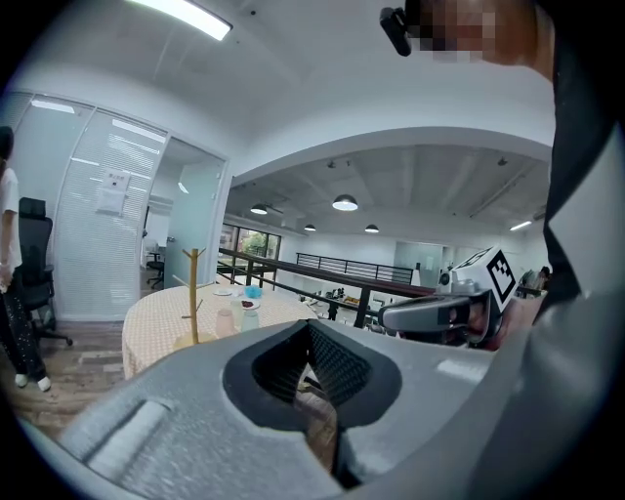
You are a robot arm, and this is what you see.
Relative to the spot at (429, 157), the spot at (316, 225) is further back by 405 cm.
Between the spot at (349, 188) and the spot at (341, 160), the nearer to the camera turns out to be the spot at (341, 160).
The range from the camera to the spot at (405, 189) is 341 cm.
